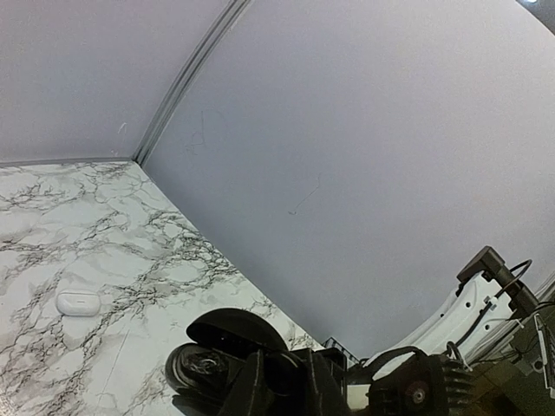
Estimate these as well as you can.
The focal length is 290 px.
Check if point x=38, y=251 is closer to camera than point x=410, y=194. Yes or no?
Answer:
Yes.
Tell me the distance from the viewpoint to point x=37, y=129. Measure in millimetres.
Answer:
440
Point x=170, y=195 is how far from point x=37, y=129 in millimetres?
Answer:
406
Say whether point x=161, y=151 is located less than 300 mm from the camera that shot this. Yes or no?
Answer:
No.
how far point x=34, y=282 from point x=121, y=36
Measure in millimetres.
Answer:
493
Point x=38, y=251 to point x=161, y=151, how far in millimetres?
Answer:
489
